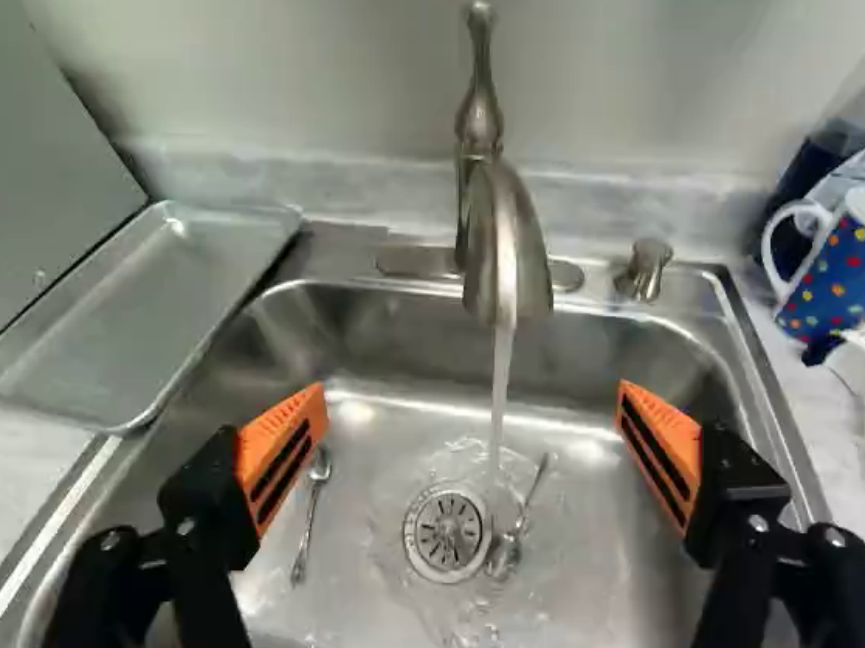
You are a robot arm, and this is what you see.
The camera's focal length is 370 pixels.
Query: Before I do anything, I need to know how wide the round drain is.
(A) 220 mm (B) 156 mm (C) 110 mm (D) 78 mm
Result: C
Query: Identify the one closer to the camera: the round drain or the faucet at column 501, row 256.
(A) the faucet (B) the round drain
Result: A
